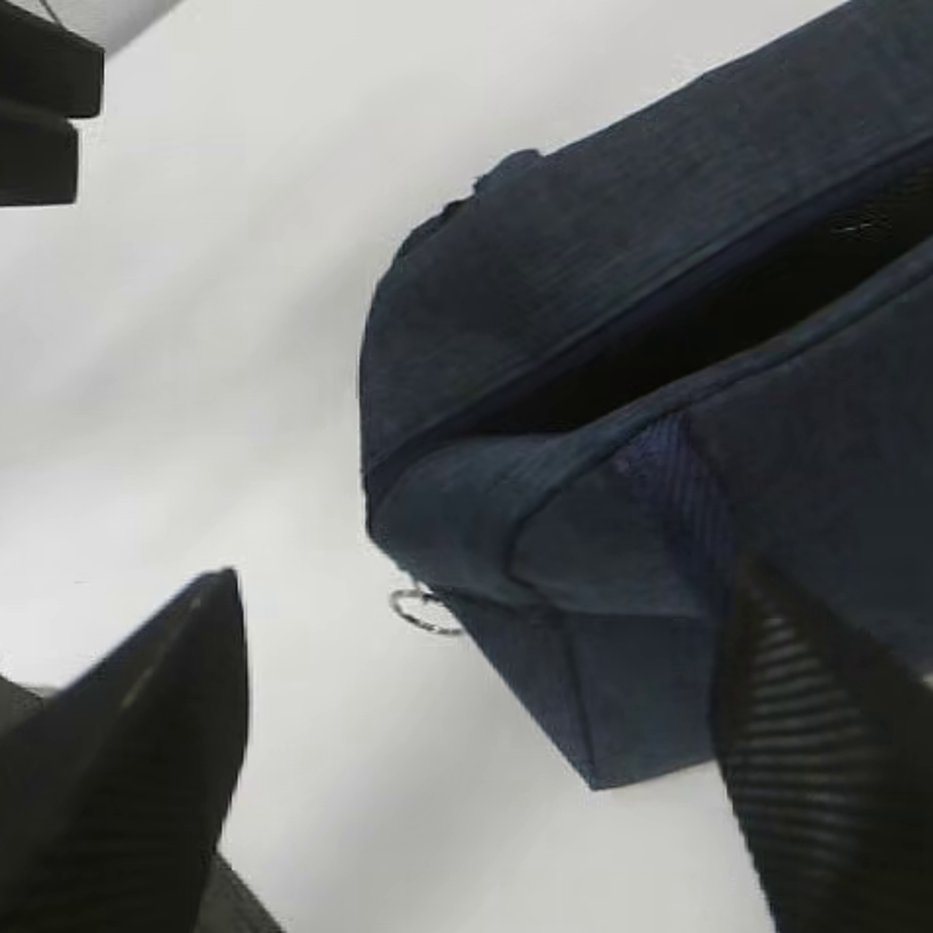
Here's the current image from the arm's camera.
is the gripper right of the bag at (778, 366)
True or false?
False

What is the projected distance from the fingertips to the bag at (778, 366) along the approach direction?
Around 3.3 inches forward.

